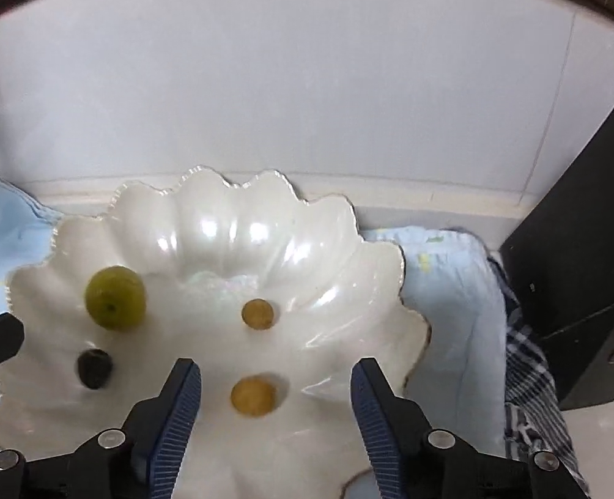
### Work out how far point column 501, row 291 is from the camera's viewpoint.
~0.279 metres

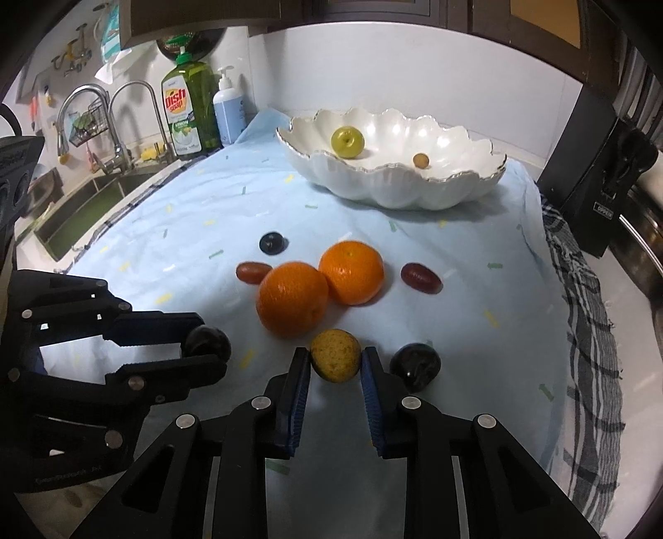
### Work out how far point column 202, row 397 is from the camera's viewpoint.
~0.128 metres

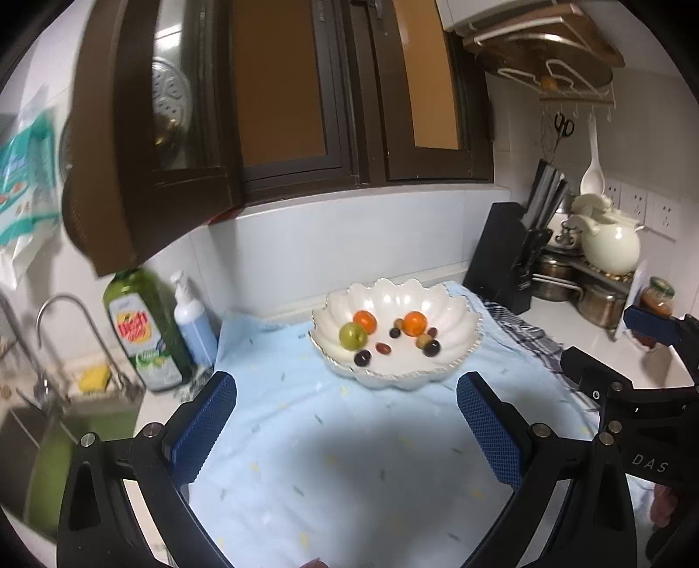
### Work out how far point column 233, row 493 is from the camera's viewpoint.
~0.233 metres

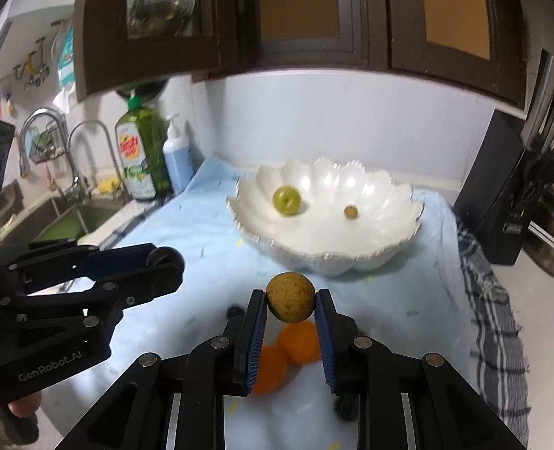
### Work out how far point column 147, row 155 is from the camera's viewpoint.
~0.462 metres

